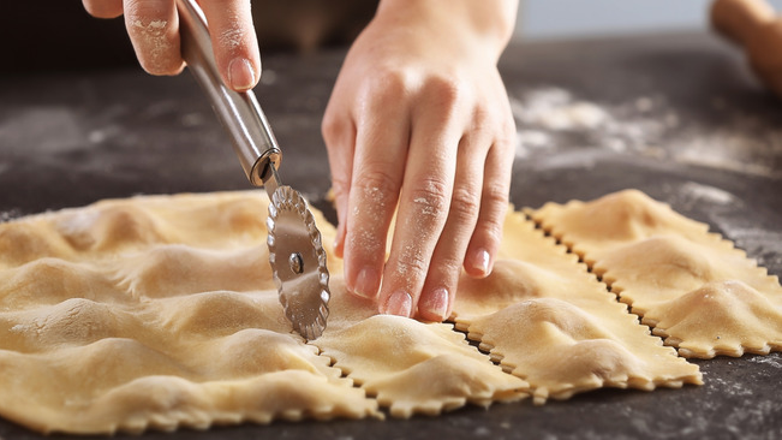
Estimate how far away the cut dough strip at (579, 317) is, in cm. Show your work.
Edge pixels: (511, 211), (701, 384)
Physical size ≈ 7.8 cm
Size in the image = sqrt((701 - 511)^2 + (384 - 211)^2) = 257 px
Focal length ≈ 2200 px
Depth = focal length * physical size / size in the image = 2200 * 7.8 / 257 = 66.8 cm
